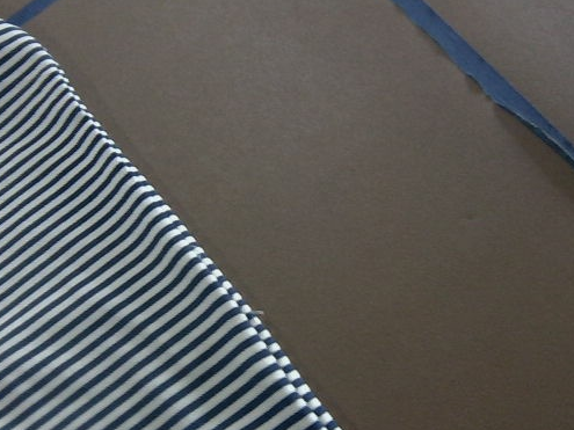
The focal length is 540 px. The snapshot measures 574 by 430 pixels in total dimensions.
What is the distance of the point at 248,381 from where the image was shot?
0.19 m

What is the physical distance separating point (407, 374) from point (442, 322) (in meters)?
0.02

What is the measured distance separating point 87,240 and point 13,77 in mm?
90

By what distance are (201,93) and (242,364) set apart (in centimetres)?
12.4

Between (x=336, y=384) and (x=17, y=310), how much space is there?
136 mm

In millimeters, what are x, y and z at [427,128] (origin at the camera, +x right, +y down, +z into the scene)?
(57, -35, 218)

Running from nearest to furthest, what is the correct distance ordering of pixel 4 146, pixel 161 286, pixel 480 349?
pixel 480 349 < pixel 161 286 < pixel 4 146

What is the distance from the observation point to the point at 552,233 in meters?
0.20

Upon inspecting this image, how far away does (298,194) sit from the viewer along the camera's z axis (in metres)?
0.22

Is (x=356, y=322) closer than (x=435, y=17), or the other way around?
(x=356, y=322)

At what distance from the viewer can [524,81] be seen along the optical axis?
21.5cm

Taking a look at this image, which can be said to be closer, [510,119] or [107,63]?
[510,119]

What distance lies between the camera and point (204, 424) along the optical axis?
186 mm

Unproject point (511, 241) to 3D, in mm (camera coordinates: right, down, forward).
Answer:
(84, 10, 198)

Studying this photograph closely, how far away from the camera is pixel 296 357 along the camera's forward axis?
20.1 centimetres

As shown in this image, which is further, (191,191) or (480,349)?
(191,191)

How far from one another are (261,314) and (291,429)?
0.05 m

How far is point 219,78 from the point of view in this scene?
0.809 feet

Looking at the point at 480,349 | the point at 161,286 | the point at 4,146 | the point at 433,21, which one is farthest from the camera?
the point at 4,146

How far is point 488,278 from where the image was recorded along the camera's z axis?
195mm

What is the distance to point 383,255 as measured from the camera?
20.6 cm

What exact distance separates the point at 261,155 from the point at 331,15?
7.3 cm

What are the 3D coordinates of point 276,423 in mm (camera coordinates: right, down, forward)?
(-4, 71, 182)
